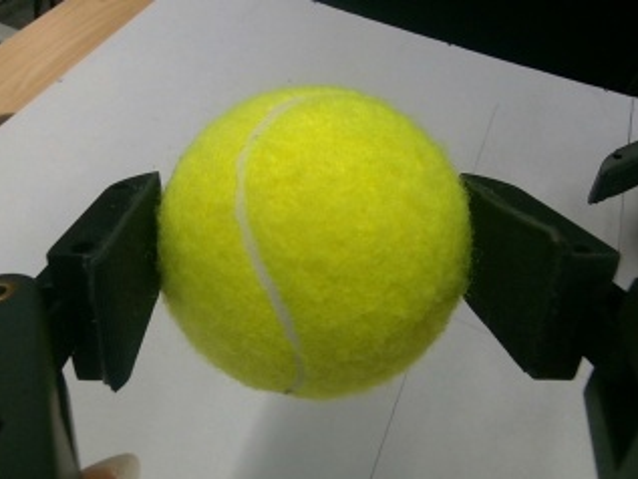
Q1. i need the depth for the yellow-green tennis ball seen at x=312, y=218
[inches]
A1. 3.0 inches

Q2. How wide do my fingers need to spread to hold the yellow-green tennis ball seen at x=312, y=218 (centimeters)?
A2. 6.5 centimeters

